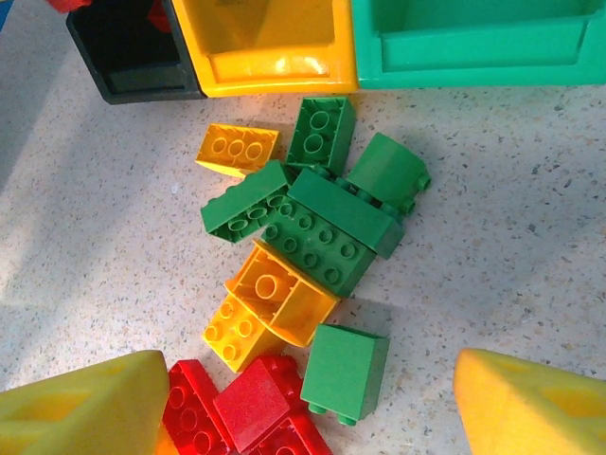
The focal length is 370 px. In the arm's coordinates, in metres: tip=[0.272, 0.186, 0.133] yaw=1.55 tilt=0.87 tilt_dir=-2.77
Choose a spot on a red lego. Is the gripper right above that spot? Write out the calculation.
Red lego: pixel (256, 403)
Going straight down, the gripper lands at: (404, 361)
Error right in the picture ~ -0.073 m
Error up in the picture ~ -0.021 m
Picture right, in the arm's axes = (cos(yaw), sin(yaw)) = (cos(1.55), sin(1.55)) = (0.021, 1.000)
Picture up, in the arm's axes = (-sin(yaw), cos(yaw)) = (-1.000, 0.021)
Move = error right * picture right + error up * picture up = -0.073 * (0.021, 1.000) + (-0.021) * (-1.000, 0.021) = (0.019, -0.073) m
New position = tip + move = (0.272, 0.186) + (0.019, -0.073) = (0.291, 0.113) m
Distance to move = sqrt(0.019**2 + (-0.073)**2) = 0.075 m
Lined up (within 0.02 m)? 0.075 >= 0.02, so no
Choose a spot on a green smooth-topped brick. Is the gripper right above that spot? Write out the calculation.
Green smooth-topped brick: pixel (346, 365)
Going straight down, the gripper lands at: (404, 361)
Error right in the picture ~ -0.022 m
Error up in the picture ~ -0.001 m
Picture right, in the arm's axes = (cos(yaw), sin(yaw)) = (cos(1.55), sin(1.55)) = (0.021, 1.000)
Picture up, in the arm's axes = (-sin(yaw), cos(yaw)) = (-1.000, 0.021)
Move = error right * picture right + error up * picture up = -0.022 * (0.021, 1.000) + (-0.001) * (-1.000, 0.021) = (0.001, -0.022) m
New position = tip + move = (0.272, 0.186) + (0.001, -0.022) = (0.273, 0.164) m
Distance to move = sqrt(0.001**2 + (-0.022)**2) = 0.022 m
Lined up (within 0.02 m)? 0.022 >= 0.02, so no
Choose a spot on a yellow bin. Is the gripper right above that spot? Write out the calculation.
Yellow bin: pixel (249, 38)
Going straight down, the gripper lands at: (404, 361)
Error right in the picture ~ -0.094 m
Error up in the picture ~ 0.242 m
Picture right, in the arm's axes = (cos(yaw), sin(yaw)) = (cos(1.55), sin(1.55)) = (0.021, 1.000)
Picture up, in the arm's axes = (-sin(yaw), cos(yaw)) = (-1.000, 0.021)
Move = error right * picture right + error up * picture up = -0.094 * (0.021, 1.000) + 0.242 * (-1.000, 0.021) = (-0.244, -0.089) m
New position = tip + move = (0.272, 0.186) + (-0.244, -0.089) = (0.028, 0.097) m
Distance to move = sqrt((-0.244)**2 + (-0.089)**2) = 0.260 m
Lined up (within 0.02 m)? 0.260 >= 0.02, so no
